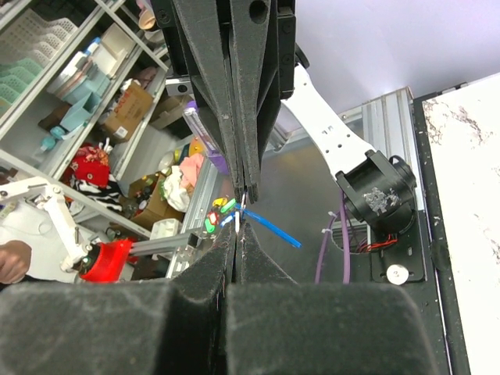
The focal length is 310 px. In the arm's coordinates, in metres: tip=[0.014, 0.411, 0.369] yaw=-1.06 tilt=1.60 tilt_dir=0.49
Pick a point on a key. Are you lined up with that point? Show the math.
Key: at (237, 225)
Where the gripper would land, going straight down: (417, 368)
Error right in the image: about 0.004 m
Error up in the image: about -0.003 m
Image right, in the arm's axes = (cos(yaw), sin(yaw)) = (cos(-1.06), sin(-1.06)) = (0.489, -0.872)
Image up, in the arm's axes = (-sin(yaw), cos(yaw)) = (0.872, 0.489)
Move = error right * image right + error up * image up = 0.004 * (0.489, -0.872) + (-0.003) * (0.872, 0.489) = (-0.001, -0.005) m
Target = tip + move = (0.014, 0.411) + (-0.001, -0.005) = (0.013, 0.406) m
Length of the move = sqrt((-0.001)^2 + (-0.005)^2) = 0.005 m
Lined up (within 0.02 m)? 0.005 < 0.02, so yes
